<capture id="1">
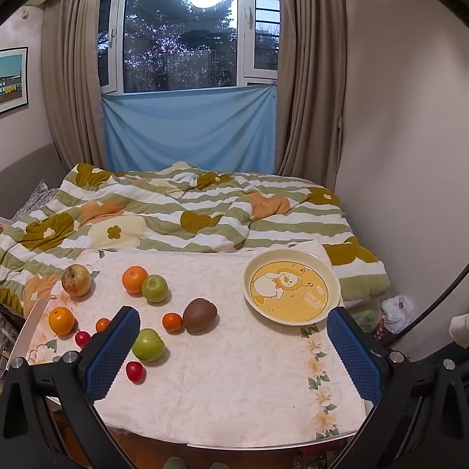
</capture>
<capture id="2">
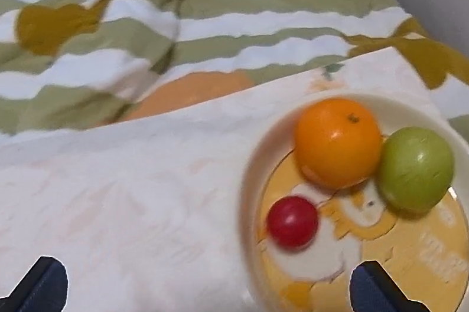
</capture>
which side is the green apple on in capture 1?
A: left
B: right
A
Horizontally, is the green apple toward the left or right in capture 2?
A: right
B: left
A
